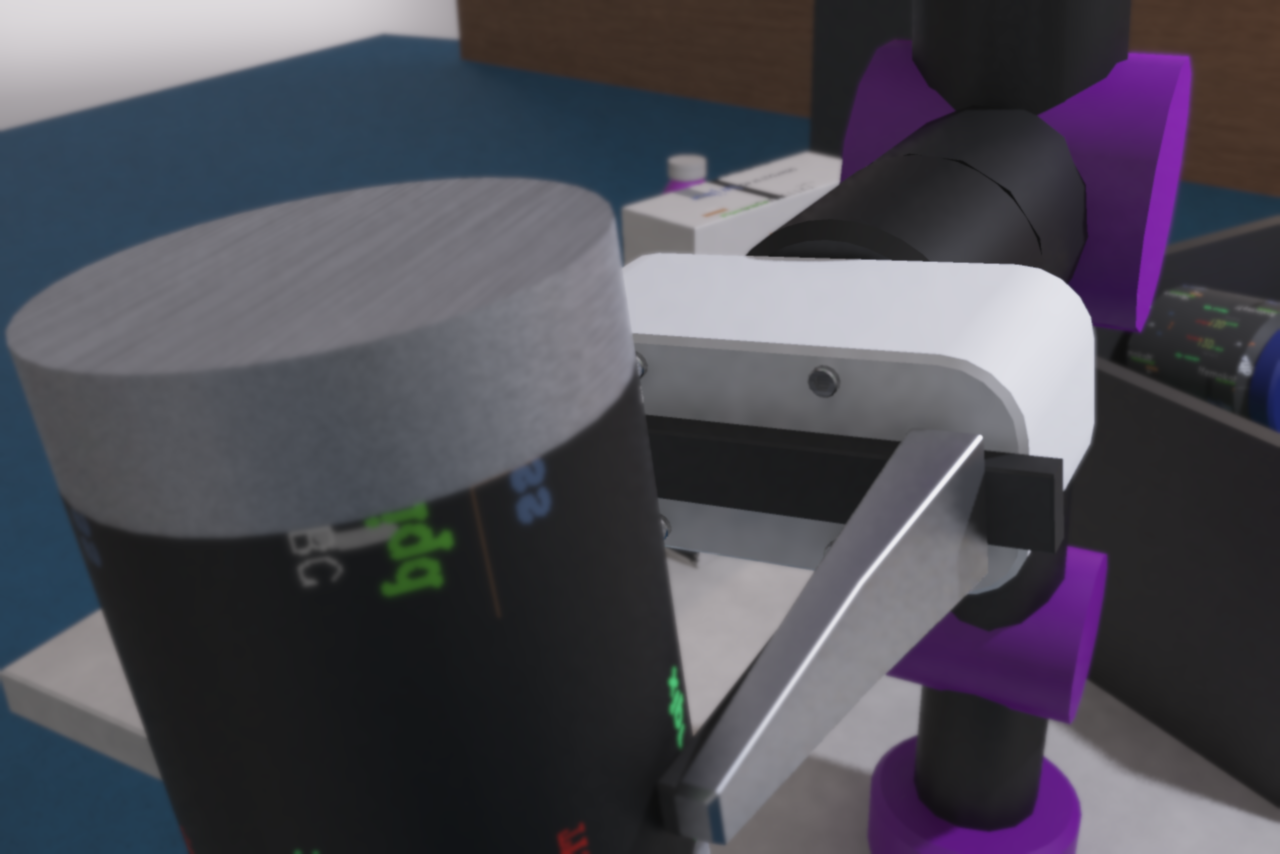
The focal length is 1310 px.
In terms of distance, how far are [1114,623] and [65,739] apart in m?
1.519

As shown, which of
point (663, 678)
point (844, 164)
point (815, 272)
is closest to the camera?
point (663, 678)

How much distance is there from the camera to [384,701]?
117 millimetres

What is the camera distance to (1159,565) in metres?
0.625

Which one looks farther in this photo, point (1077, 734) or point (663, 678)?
point (1077, 734)

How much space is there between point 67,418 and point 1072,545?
24.60 inches

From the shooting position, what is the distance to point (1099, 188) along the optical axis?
30.0cm

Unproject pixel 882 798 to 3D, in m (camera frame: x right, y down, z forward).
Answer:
(0.104, 0.159, 0.562)

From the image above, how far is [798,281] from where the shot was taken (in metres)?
0.229

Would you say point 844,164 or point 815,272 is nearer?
point 815,272

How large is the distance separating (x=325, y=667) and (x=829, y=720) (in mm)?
67

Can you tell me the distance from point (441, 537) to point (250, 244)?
0.046 meters

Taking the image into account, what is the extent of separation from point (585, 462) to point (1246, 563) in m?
0.538

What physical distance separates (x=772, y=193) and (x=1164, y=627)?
12.35 inches

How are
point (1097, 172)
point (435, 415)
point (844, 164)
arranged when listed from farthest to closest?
point (844, 164) > point (1097, 172) > point (435, 415)

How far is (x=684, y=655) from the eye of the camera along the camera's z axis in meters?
0.715

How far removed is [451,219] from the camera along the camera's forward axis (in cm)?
13.7

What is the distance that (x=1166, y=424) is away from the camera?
0.600 meters

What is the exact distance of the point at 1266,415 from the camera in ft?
2.285

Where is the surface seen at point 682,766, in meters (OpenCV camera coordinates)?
(0.005, 0.036, 0.141)

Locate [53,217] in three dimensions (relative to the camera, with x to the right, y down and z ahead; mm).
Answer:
(-1753, -626, 3923)

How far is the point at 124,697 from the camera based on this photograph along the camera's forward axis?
0.695 metres
